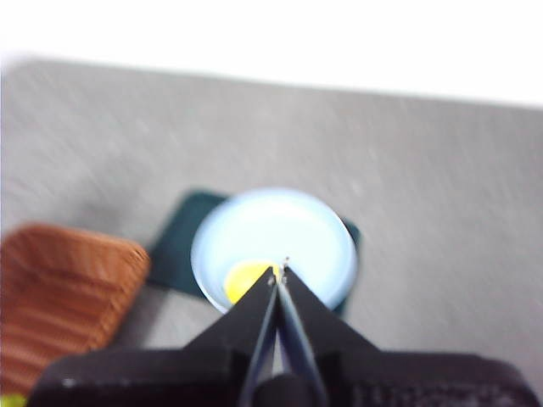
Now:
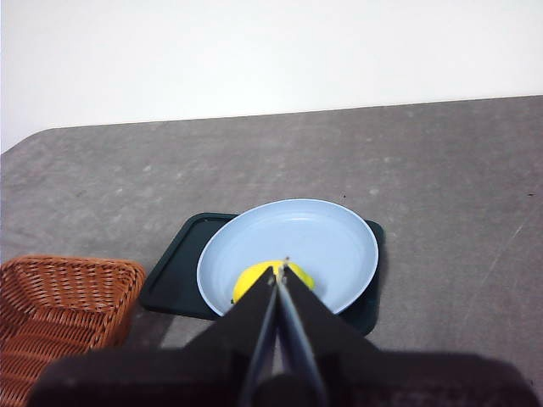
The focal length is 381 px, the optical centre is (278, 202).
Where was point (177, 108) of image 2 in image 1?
[173, 58]
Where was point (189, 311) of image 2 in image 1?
[182, 288]
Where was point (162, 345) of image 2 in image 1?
[160, 318]
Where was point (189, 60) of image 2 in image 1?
[190, 12]
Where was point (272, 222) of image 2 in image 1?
[262, 211]
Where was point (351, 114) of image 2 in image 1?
[347, 94]
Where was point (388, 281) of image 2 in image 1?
[356, 282]
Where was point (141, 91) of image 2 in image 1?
[136, 35]
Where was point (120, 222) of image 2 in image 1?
[116, 186]
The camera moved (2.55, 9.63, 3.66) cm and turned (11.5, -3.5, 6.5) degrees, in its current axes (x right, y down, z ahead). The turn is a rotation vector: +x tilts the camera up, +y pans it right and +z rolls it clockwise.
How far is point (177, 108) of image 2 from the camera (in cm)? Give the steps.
Same point in image 1: (173, 58)
Lens distortion: small
Without the rotation = (173, 58) rotated by (-11.5, 3.5, -6.5) degrees = (192, 152)
Parallax in y = 152 - 108 = 44 px
Pixels from centre = 152 - 202 = -50 px
Depth = (focal length × move down - pixels from centre × move ahead) / parallax = (381 × 9.63 - (-50) × 3.66) / 44 = (3669.03 - (-183)) / 44 = 3852.03 / 44 = 87.5 cm
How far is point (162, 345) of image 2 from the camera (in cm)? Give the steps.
Same point in image 1: (160, 318)
Lens distortion: small
Without the rotation = (160, 318) rotated by (-11.5, 3.5, -6.5) degrees = (195, 418)
Parallax in y = 418 - 345 = 73 px
Pixels from centre = 418 - 202 = 216 px
Depth = (focal length × move down - pixels from centre × move ahead) / parallax = (381 × 9.63 - 216 × 3.66) / 73 = (3669.03 - 790.56) / 73 = 2878.47 / 73 = 39.4 cm
